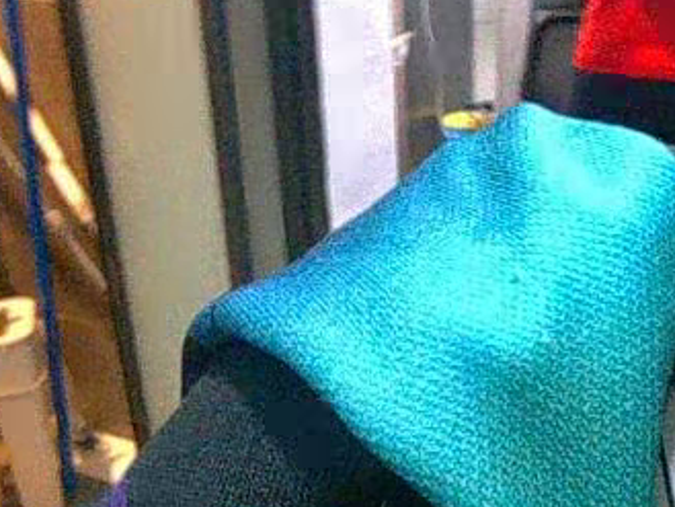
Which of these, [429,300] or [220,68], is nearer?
[429,300]

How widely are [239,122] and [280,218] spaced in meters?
0.148

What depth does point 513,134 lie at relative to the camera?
9.6 cm

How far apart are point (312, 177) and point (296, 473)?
1038 mm

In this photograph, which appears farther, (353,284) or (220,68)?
(220,68)

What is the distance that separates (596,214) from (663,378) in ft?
0.057

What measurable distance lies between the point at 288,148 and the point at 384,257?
3.340 ft

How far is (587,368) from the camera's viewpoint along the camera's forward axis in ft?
0.231

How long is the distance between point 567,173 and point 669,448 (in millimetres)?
30

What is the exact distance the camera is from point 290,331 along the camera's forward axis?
0.083 metres

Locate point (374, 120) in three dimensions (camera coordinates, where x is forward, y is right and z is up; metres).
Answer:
(1.209, 0.053, 0.194)

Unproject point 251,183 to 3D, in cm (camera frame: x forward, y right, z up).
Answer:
(107.4, -10.8, 8.8)

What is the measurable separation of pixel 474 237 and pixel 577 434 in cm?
2.4

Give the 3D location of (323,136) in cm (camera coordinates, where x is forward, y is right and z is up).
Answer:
(110.8, -1.9, 15.5)

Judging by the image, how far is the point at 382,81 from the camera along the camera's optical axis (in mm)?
1211

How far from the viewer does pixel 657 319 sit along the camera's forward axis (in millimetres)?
76

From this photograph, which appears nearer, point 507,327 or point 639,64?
point 507,327

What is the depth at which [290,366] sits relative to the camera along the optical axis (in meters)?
0.087

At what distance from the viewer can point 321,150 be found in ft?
3.643

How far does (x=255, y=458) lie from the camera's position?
0.280 ft

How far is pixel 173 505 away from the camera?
91mm
